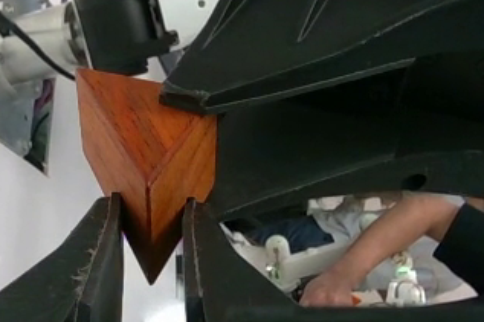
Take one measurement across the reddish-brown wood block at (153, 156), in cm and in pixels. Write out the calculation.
Physical span ≈ 3.3 cm
Edge pixels: (99, 184), (215, 125)
Span in pixels = √((215 - 99)² + (184 - 125)²) = 130 px
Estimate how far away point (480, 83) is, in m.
0.190
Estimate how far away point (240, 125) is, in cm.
19.3
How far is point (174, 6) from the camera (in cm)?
51.5
